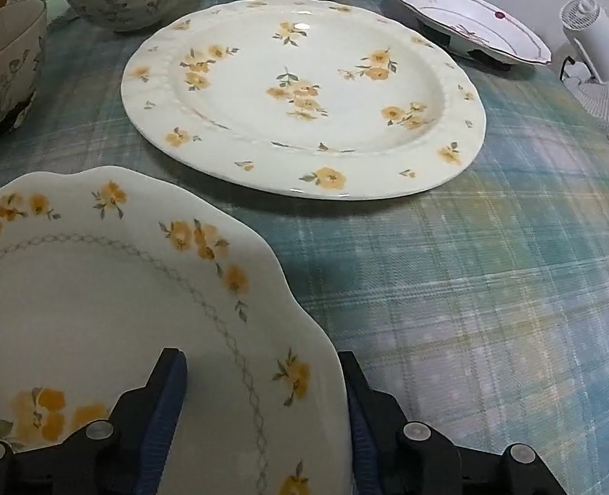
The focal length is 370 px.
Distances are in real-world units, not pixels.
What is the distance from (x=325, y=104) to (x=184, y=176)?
0.094 metres

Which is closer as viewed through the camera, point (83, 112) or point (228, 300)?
point (228, 300)

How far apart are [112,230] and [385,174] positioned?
0.365 ft

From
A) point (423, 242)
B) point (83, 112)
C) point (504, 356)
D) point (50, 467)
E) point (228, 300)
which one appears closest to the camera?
point (50, 467)

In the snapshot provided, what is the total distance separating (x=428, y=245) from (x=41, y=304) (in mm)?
175

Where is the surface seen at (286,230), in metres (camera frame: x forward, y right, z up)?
(0.168, -0.008, 0.008)

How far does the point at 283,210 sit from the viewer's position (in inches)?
6.83

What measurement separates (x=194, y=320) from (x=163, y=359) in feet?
0.073

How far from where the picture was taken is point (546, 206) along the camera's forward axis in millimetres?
198

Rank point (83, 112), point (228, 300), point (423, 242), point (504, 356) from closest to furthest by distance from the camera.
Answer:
1. point (228, 300)
2. point (504, 356)
3. point (423, 242)
4. point (83, 112)

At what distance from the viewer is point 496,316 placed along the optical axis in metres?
0.155

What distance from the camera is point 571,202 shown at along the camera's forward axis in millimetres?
205

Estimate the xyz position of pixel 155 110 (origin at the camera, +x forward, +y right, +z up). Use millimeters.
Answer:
(155, -67, 65)

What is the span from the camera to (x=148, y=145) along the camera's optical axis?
0.622 ft

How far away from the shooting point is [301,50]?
23.9cm

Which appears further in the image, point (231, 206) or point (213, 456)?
point (231, 206)

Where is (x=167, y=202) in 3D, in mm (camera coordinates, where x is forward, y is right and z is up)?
(128, -49, 17)

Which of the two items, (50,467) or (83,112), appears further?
(83,112)

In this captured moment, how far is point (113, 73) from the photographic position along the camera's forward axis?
0.754 feet

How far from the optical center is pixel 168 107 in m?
0.157

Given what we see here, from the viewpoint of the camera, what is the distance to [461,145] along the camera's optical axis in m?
0.166

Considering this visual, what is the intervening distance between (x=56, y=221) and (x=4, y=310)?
4.6 centimetres
